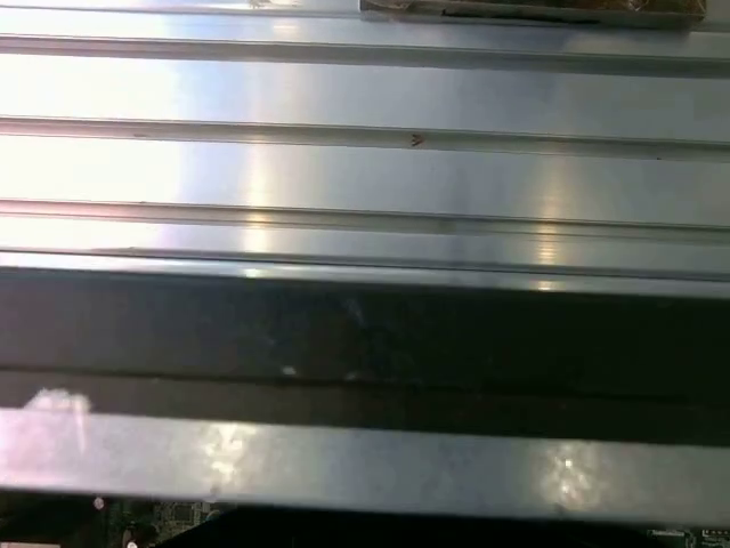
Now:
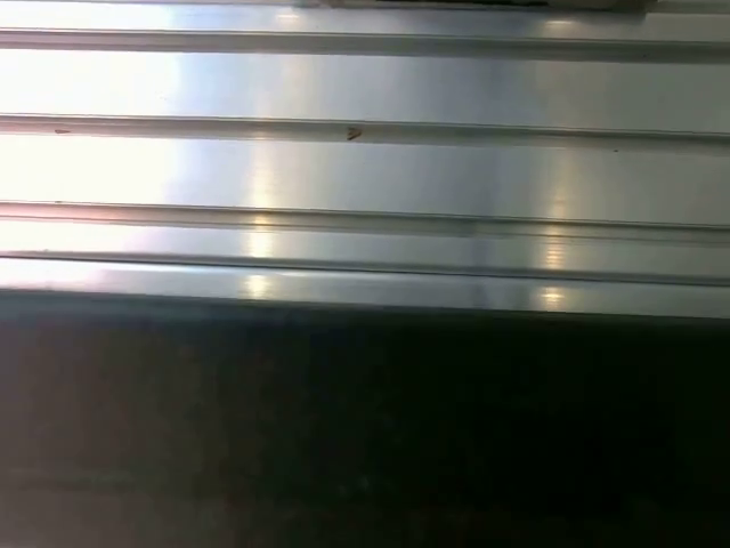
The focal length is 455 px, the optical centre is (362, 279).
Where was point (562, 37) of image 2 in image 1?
[607, 52]
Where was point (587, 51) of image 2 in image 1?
[631, 67]
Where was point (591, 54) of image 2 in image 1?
[634, 70]
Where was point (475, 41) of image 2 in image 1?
[522, 55]
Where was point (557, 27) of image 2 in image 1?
[603, 44]
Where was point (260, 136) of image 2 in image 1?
[311, 143]
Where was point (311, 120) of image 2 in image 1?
[362, 128]
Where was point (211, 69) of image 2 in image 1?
[262, 75]
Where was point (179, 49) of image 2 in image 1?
[230, 55]
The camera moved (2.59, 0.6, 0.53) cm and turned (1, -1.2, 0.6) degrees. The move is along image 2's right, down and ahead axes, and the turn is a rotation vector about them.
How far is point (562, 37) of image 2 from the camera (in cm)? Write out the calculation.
Match in image 1: (607, 52)
Lens distortion: small
Corrected for the turn = (607, 52) rotated by (-1, 1.2, -0.6) degrees = (615, 57)
Parallax in x = 615 - 562 = 53 px
Pixels from centre = 615 - 362 = 253 px
Depth = (focal length · move right - pixels from centre · move ahead) / parallax = (455 · 2.59 - 253 · 0.53) / 53 = (1178.45 - 134.09) / 53 = 1044.36 / 53 = 19.7 cm
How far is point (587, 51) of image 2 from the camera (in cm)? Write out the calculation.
Match in image 1: (631, 67)
Lens distortion: small
Corrected for the turn = (631, 67) rotated by (-1, 1.2, -0.6) degrees = (640, 71)
Parallax in x = 640 - 587 = 53 px
Pixels from centre = 640 - 362 = 278 px
Depth = (focal length · move right - pixels from centre · move ahead) / parallax = (455 · 2.59 - 278 · 0.53) / 53 = (1178.45 - 147.34) / 53 = 1031.11 / 53 = 19.5 cm
